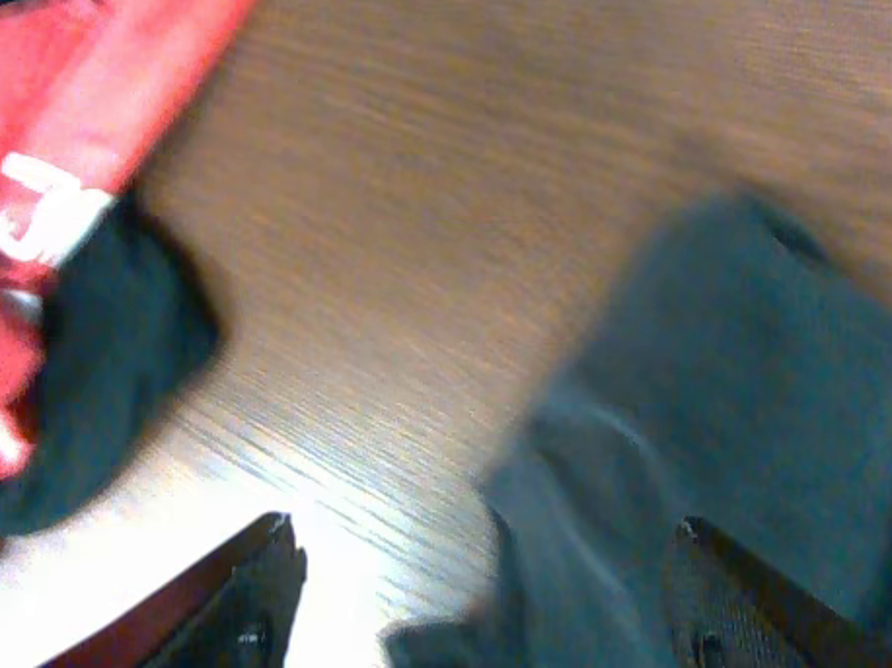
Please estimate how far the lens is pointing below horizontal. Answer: 60 deg
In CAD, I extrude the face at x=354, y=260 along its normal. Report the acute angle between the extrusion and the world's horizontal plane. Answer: 90 deg
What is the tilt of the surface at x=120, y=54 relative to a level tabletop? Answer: 8 deg
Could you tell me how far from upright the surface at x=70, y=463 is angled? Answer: 71 deg
